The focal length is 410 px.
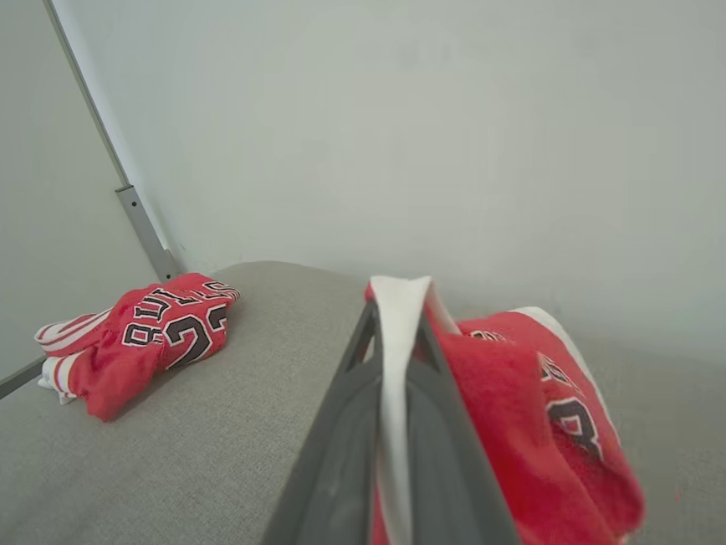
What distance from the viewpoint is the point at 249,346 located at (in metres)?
0.42

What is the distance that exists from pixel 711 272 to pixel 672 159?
0.13 m

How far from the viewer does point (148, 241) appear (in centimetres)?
113.5

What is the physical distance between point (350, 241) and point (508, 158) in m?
0.32

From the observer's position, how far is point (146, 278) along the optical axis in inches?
45.37

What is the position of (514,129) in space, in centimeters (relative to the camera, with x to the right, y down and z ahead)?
(17.3, -16.4, 45.4)

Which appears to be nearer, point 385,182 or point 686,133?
point 686,133

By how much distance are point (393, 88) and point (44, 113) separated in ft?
2.68

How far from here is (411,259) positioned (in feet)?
2.12

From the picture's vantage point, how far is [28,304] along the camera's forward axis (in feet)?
3.15

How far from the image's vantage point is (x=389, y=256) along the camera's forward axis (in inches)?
26.62

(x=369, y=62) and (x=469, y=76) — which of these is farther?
(x=369, y=62)

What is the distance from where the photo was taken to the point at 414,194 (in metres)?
0.59

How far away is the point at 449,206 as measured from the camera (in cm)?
55.7

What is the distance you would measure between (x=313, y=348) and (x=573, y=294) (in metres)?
0.33

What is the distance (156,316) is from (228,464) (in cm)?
19.2

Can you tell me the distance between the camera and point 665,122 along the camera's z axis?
1.176 ft

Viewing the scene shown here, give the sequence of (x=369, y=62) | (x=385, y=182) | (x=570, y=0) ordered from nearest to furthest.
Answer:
(x=570, y=0) → (x=369, y=62) → (x=385, y=182)

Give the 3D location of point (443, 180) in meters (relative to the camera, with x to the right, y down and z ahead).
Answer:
(0.108, -0.124, 0.545)

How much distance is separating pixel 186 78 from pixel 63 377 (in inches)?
24.77

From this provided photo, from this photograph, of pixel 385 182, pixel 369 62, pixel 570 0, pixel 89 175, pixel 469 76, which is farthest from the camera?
pixel 89 175

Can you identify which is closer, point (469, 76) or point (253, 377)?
point (253, 377)

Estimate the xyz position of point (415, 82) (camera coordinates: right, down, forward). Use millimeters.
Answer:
(65, -238, 508)
